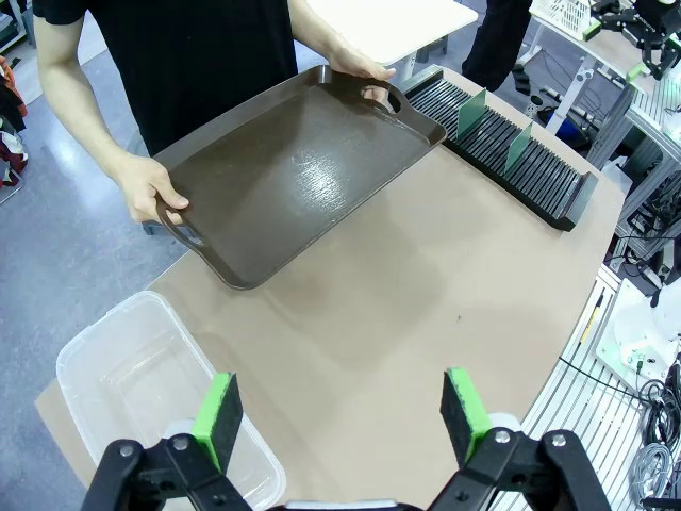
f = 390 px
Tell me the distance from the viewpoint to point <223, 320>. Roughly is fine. Approx. 0.57 metres.
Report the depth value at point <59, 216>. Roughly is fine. Approx. 1.60 metres.
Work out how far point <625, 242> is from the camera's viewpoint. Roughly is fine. Approx. 1.63 metres.
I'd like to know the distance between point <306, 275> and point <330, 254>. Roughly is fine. Approx. 0.05 metres.
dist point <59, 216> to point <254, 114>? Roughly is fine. Approx. 1.66 metres.
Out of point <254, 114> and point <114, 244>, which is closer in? Point <254, 114>.
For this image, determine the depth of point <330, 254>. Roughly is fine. Approx. 0.63 metres.
